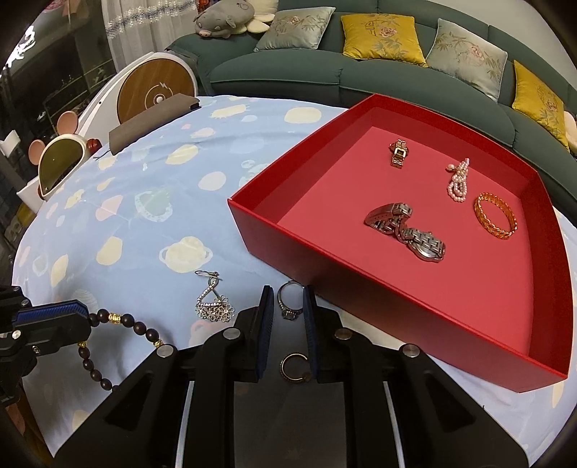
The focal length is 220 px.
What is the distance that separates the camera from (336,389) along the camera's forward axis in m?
0.093

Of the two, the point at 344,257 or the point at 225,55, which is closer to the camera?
the point at 344,257

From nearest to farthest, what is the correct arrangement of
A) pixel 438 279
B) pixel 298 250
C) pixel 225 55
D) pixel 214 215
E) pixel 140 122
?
pixel 298 250, pixel 438 279, pixel 214 215, pixel 140 122, pixel 225 55

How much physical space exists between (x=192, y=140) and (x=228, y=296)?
0.241 m

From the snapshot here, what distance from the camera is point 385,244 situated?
0.145 m

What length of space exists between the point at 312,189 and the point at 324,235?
4.8 cm

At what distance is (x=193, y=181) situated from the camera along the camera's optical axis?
20.9cm

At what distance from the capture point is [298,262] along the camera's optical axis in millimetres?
112

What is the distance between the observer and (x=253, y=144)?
24.2 centimetres

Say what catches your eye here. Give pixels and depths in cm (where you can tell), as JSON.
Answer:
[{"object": "red box", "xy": [325, 259], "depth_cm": 9.5}, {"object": "silver ring", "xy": [289, 304]}]

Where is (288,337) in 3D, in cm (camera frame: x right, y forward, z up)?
(0.0, 11.4, -5.8)

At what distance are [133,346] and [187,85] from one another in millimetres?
1225

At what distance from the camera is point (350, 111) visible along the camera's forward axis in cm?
18.8

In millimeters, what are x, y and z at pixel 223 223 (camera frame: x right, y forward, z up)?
(-52, 170, 8)

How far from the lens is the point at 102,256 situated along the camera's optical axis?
15.7 cm

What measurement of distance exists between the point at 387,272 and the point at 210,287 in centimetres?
11.6

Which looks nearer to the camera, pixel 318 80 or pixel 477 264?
pixel 477 264

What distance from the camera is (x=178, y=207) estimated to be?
7.36 inches
